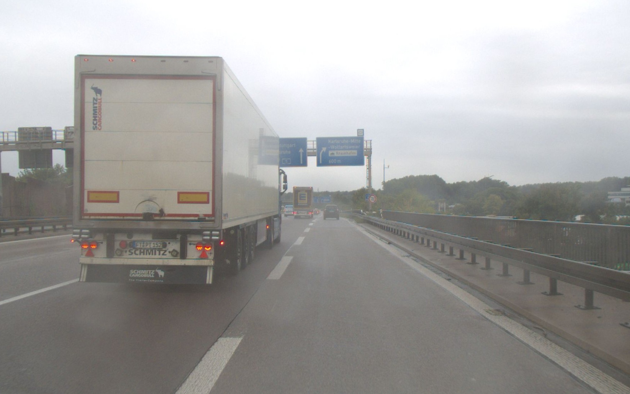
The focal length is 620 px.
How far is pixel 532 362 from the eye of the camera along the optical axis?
20.1 ft

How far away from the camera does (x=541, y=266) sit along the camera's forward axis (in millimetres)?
9637

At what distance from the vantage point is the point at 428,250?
780 inches

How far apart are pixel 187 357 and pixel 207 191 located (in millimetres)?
3739

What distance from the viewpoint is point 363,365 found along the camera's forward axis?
5.96 meters

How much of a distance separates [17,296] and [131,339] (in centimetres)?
344

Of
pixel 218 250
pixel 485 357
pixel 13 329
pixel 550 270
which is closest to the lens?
pixel 485 357

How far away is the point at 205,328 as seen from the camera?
26.0 ft

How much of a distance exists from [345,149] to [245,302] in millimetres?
68442

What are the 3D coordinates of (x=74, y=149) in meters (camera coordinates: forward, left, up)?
(64.37, 24.94, 4.68)

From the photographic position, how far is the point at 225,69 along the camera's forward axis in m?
11.0

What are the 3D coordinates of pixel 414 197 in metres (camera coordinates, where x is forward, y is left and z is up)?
(56.32, -9.06, -0.04)

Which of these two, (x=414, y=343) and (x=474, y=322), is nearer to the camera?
(x=414, y=343)

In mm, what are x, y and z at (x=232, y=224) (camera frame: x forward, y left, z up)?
(12002, 1603, -497)

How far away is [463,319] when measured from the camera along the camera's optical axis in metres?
8.52

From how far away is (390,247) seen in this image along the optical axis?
74.8ft

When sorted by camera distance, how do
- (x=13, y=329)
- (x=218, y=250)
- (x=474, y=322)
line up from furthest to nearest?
(x=218, y=250) → (x=474, y=322) → (x=13, y=329)

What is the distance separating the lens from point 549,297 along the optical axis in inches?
371

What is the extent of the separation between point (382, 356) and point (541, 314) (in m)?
3.11

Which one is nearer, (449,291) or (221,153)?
(221,153)

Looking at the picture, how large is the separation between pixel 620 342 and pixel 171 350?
4795 millimetres

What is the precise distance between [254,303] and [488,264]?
20.8 ft

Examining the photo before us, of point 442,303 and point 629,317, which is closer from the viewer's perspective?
point 629,317
